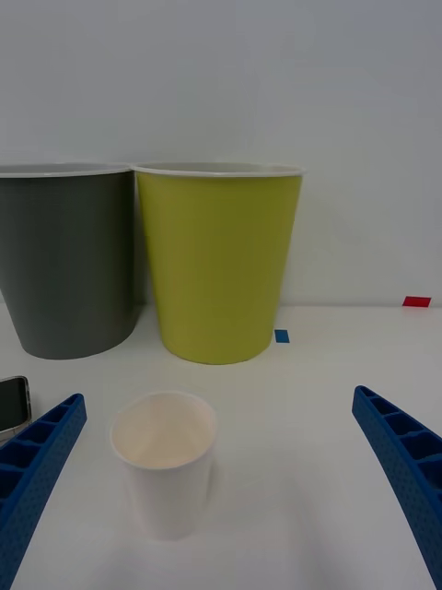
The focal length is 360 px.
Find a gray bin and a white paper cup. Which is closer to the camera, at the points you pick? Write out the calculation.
Gray bin: pixel (66, 253), depth ≈ 39.8 cm
White paper cup: pixel (166, 454), depth ≈ 28.0 cm
Depths: 28.0 < 39.8
Closer: white paper cup
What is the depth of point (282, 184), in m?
0.36
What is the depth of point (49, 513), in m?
0.27
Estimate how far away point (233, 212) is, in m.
0.36
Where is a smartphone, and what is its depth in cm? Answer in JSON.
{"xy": [14, 396], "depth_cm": 33.5}
